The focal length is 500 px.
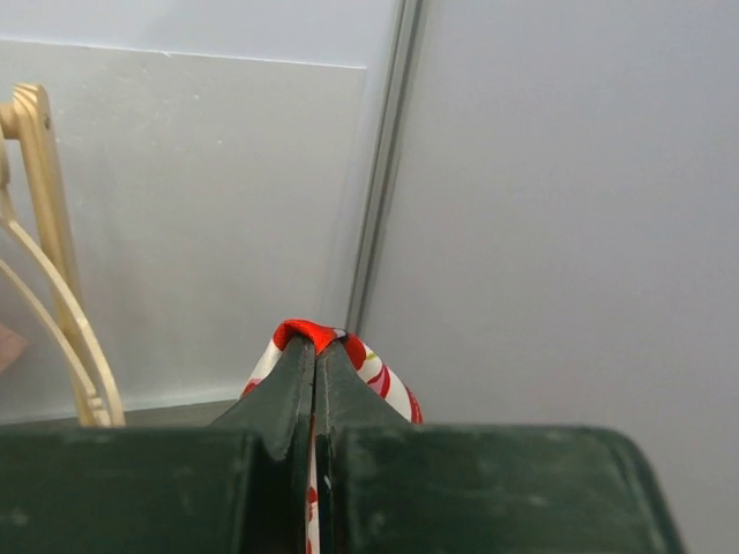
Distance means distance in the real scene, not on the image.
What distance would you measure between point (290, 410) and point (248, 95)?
25.11 inches

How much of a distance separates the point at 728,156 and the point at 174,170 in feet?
1.96

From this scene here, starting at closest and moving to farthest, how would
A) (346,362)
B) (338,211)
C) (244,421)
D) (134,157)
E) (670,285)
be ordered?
(244,421) < (346,362) < (670,285) < (134,157) < (338,211)

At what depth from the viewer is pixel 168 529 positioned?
2.9 cm

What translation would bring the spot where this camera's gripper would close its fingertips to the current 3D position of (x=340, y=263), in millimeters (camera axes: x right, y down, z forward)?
(-35, -42, 701)

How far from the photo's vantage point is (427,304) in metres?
0.69

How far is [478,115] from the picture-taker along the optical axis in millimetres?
559

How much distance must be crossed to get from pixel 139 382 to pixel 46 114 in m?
0.58

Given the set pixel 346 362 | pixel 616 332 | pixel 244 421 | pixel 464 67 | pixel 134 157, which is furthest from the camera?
pixel 134 157

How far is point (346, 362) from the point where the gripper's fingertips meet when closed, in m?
0.03

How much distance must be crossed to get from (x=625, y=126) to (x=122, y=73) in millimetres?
542

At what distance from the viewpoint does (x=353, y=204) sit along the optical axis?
31.32 inches

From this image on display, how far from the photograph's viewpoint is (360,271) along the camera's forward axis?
2.799 feet

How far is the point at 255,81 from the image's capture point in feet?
2.11

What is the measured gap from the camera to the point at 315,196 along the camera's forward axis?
76.3 cm

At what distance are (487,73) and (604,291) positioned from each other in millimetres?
265

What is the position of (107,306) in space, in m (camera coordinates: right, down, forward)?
(-0.405, 0.045, 0.737)

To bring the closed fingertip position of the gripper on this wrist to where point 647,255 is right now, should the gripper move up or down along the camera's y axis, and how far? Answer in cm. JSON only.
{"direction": "up", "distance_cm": 3.5}

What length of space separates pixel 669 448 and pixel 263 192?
56.9 cm

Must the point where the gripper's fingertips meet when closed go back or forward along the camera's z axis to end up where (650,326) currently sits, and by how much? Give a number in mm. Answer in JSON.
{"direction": "forward", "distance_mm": 234}

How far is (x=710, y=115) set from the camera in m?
0.34

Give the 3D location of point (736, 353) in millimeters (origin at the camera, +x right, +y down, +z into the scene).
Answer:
(226, 48, 329)

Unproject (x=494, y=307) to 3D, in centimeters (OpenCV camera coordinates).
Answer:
(13.4, 3.3, 55.4)

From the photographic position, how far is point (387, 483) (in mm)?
32

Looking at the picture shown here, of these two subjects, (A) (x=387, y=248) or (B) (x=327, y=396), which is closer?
(B) (x=327, y=396)

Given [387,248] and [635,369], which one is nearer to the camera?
[635,369]

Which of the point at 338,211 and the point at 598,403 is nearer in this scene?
the point at 598,403
